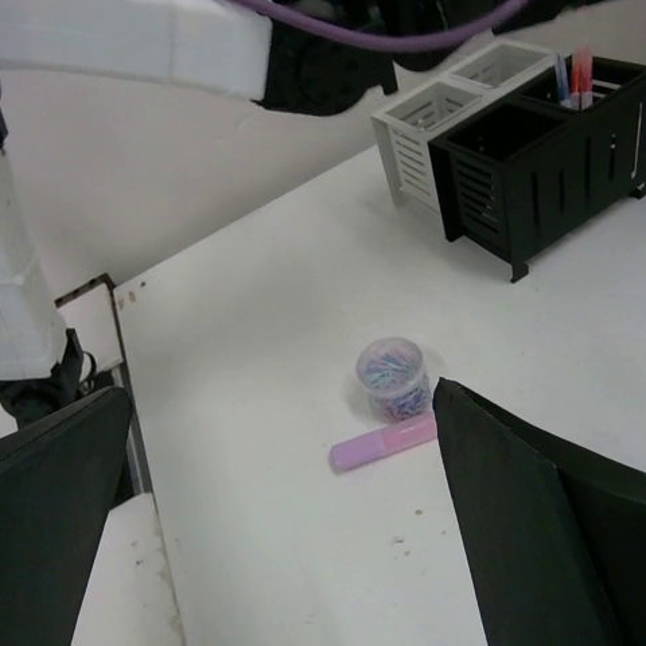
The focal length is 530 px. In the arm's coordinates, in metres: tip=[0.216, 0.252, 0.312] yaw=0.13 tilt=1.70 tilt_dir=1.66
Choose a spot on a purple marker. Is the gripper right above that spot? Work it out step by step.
Purple marker: at (415, 431)
Spot straight below the gripper: below the image
Error right in the image ~ 0.018 m
Error up in the image ~ 0.174 m
Image right, in the arm's axes = (cos(yaw), sin(yaw)) = (cos(0.13), sin(0.13)) = (0.992, 0.130)
Image up, in the arm's axes = (-sin(yaw), cos(yaw)) = (-0.130, 0.992)
Move = error right * image right + error up * image up = 0.018 * (0.992, 0.130) + 0.174 * (-0.130, 0.992) = (-0.005, 0.175) m
Goal = tip + move = (0.216, 0.252) + (-0.005, 0.175) = (0.211, 0.427) m
Distance to move = sqrt((-0.005)**2 + 0.175**2) = 0.175 m
Lined up (within 0.02 m)? 0.175 >= 0.02, so no
